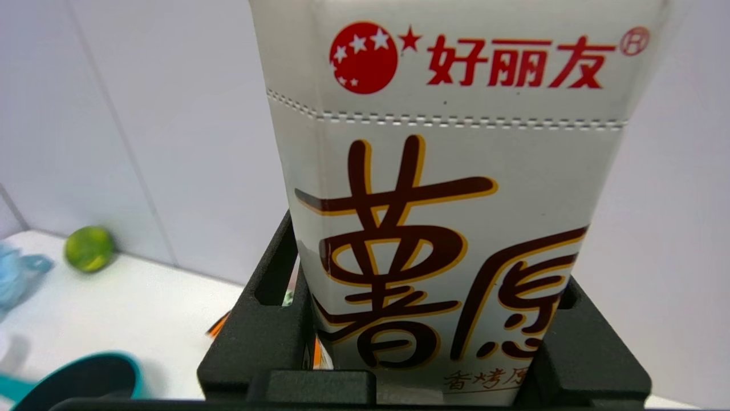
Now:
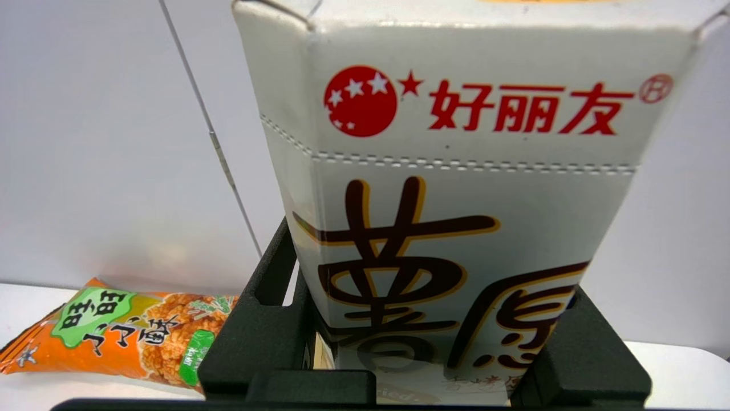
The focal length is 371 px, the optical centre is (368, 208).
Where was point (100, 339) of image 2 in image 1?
hidden
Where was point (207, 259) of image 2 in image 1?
hidden
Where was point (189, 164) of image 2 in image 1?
hidden
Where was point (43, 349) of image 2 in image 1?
hidden
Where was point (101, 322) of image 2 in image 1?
hidden
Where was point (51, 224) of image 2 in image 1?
[256, 237]
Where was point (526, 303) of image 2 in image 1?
on the gripper
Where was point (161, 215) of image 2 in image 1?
hidden
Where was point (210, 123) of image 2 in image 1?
hidden
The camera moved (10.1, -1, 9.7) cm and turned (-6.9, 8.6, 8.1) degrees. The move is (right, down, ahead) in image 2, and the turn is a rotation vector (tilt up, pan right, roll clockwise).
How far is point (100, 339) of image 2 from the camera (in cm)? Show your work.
Same point in image 1: hidden, so can't triangulate
Estimated depth ≈ 32.1 cm
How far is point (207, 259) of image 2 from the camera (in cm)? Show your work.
Same point in image 1: hidden, so can't triangulate
Estimated depth ≈ 35.8 cm
